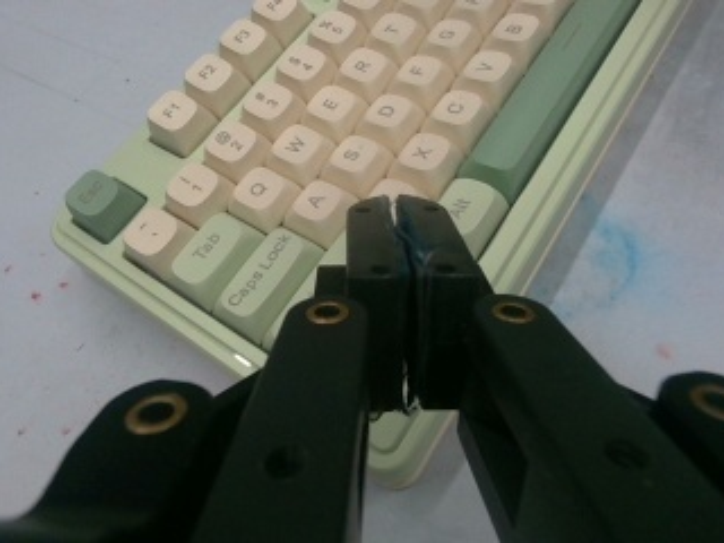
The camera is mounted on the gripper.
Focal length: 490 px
Depth of the surface at <609, 455> from the viewer? Reply in plain English.
Looking through the camera, the surface at <609, 455> is about 53 mm away.
In terms of distance from the camera, does the surface at <419, 143> exceed the surface at <80, 35>?
Nope
Check which of the surface at <480, 73> and the surface at <664, 358> is farther from the camera. Reply in plain English.
Seen from the camera, of the surface at <480, 73> and the surface at <664, 358> the further one is the surface at <480, 73>.
What depth does the camera see the surface at <641, 265> at? Reply in plain English.
The estimated depth of the surface at <641, 265> from the camera is 142 mm.
What's the camera's distance to the surface at <566, 292>? Reply in plain English.
Seen from the camera, the surface at <566, 292> lies at a depth of 144 mm.
Now find how far the surface at <566, 292> is from the surface at <609, 455>. Reply in plain English.
The distance separating the surface at <609, 455> and the surface at <566, 292> is roughly 97 mm.
